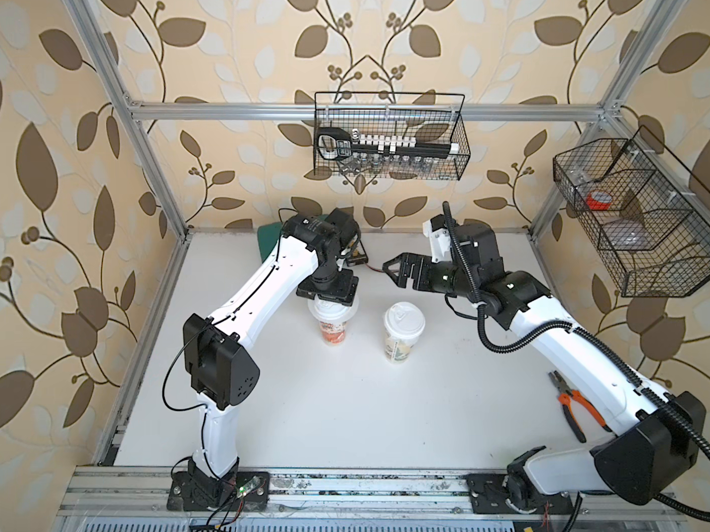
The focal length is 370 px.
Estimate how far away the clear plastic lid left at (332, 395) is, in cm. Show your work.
Actual size ≈ 9.0 cm
Edges: (313, 395), (351, 395)
Apparent size = 351 − 313 = 38 px
Depth = focal length × actual size / apparent size = 370 × 9.0 / 38 = 87.6 cm
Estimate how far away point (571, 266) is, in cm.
113.7
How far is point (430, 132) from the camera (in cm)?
97.2
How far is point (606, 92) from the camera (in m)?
0.91
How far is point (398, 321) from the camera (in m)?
0.82
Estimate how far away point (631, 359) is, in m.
0.89
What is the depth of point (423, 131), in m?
0.97
